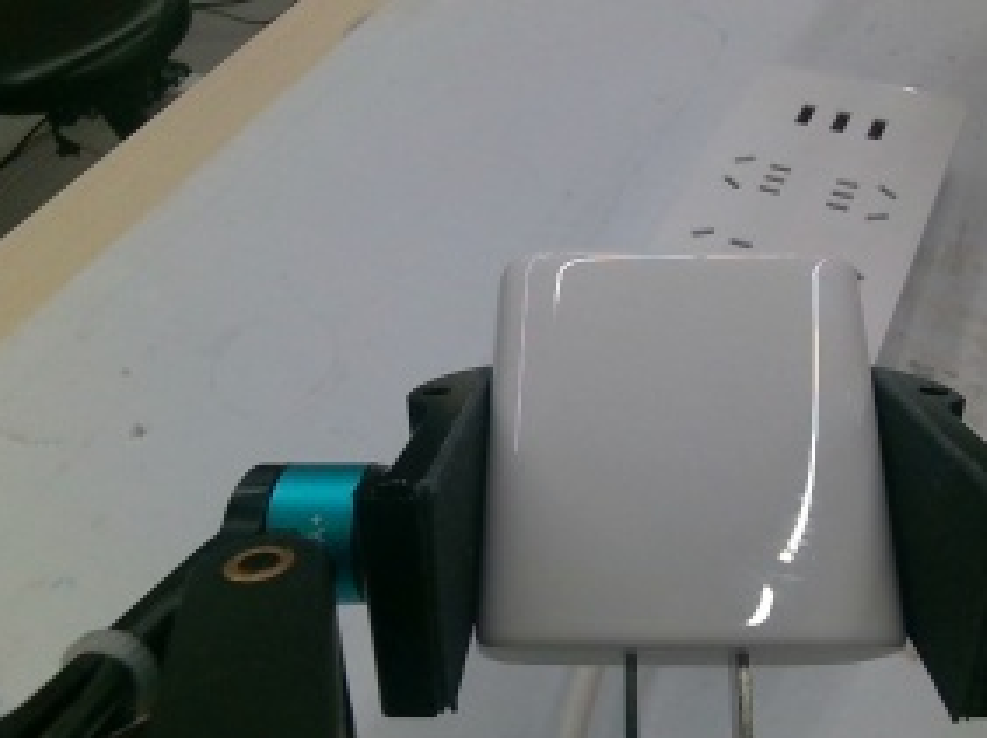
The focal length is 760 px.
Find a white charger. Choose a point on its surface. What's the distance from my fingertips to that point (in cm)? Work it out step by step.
Where the fingertips would meet: pixel (674, 470), depth ~ 11.4 cm
White charger: pixel (687, 536), depth ~ 9.3 cm
Forward = object depth - fingertip depth = 9.3 - 11.4 = -2.1 cm
Right of the fingertips ~ 0.0 cm
Down from the fingertips ~ 0.7 cm
Distance = sqrt(forward**2 + right**2 + down**2) = sqrt((-2.1)**2 + 0.0**2 + 0.7**2) = 2.2 cm
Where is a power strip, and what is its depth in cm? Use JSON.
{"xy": [817, 173], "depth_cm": 27.8}
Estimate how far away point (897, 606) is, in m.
0.091
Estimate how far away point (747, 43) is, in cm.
38.1
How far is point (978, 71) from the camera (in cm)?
35.1
